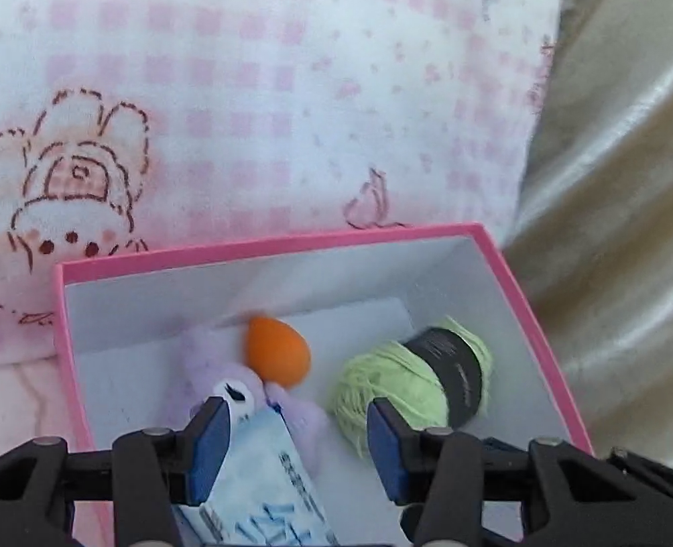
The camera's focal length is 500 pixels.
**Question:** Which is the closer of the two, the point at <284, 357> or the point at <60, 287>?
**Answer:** point at <60, 287>

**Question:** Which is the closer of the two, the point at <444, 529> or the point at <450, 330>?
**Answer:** point at <444, 529>

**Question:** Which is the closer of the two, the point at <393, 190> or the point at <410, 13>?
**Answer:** point at <410, 13>

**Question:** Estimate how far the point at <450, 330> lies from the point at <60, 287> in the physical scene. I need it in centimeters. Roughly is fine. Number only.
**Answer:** 25

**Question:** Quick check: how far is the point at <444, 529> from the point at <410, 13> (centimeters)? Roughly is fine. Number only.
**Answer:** 32

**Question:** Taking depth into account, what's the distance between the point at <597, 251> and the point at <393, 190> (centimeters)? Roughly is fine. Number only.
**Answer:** 42

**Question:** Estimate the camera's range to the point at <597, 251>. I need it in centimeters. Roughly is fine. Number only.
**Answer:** 63

